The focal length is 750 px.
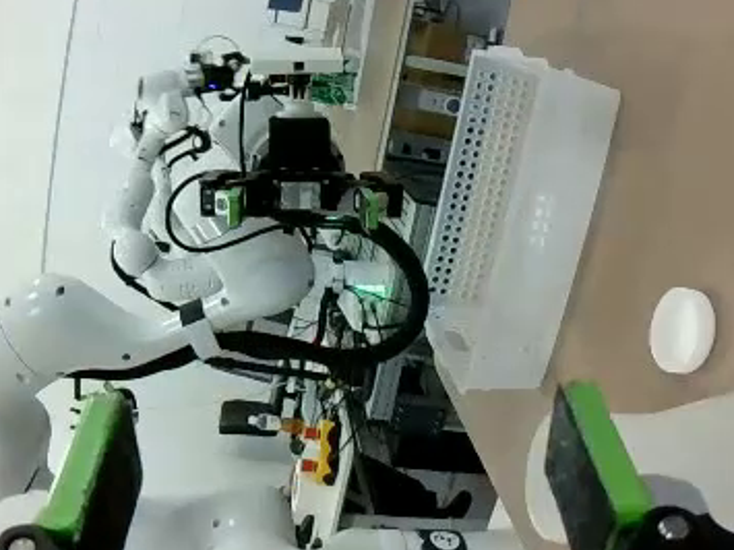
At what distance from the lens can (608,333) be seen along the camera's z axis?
0.551 meters

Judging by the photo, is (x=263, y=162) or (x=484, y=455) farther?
(x=484, y=455)

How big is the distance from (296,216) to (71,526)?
478mm

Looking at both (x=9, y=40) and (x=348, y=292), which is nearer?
(x=348, y=292)

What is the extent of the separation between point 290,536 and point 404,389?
3.971 ft

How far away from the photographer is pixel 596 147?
23.08 inches

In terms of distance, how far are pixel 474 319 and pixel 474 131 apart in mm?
195

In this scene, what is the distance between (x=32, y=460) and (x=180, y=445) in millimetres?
3652

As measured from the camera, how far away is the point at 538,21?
30.42 inches

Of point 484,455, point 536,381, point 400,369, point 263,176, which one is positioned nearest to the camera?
point 263,176

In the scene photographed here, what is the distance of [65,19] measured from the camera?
3.980 meters

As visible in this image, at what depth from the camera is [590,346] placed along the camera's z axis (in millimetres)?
579

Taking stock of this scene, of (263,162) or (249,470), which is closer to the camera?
(263,162)

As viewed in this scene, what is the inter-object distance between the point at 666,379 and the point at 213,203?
0.342 m

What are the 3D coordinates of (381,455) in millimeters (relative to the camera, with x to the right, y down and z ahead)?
(56, 645, 2618)

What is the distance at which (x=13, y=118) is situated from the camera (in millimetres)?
4108

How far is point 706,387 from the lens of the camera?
0.423 meters

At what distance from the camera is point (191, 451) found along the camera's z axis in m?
4.223

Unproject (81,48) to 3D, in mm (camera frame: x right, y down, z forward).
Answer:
(-1671, -1311, 4024)

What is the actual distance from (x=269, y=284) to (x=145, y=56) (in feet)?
12.402

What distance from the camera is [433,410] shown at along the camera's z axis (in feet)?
6.660

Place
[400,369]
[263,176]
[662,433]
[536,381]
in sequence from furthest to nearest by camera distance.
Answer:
[400,369] > [536,381] > [263,176] > [662,433]

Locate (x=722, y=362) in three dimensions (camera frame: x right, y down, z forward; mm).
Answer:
(212, 56, 412)
